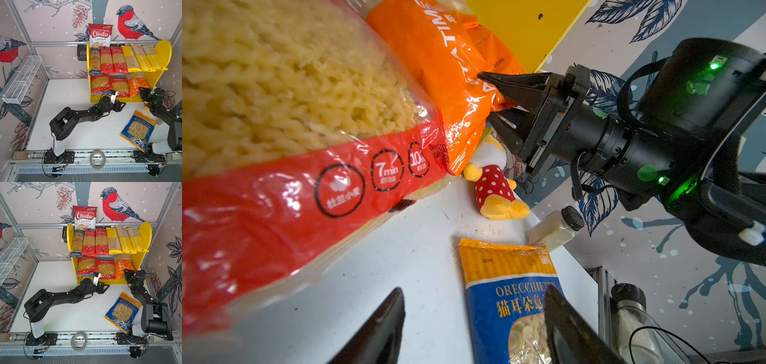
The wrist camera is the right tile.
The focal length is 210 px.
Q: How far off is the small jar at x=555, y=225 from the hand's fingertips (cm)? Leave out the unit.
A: 31.6
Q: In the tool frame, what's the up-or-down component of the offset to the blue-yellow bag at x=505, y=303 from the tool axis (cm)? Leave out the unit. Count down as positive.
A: 15.9
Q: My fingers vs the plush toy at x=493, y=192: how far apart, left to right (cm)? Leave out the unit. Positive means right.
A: 3.9
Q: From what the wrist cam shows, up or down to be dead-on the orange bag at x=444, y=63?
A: up
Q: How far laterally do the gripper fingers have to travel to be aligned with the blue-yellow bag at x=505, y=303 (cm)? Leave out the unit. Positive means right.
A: 4.2
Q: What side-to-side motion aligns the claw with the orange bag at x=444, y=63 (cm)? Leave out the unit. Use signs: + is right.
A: -2.3
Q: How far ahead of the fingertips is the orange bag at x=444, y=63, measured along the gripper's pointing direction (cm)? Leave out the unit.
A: 14.8
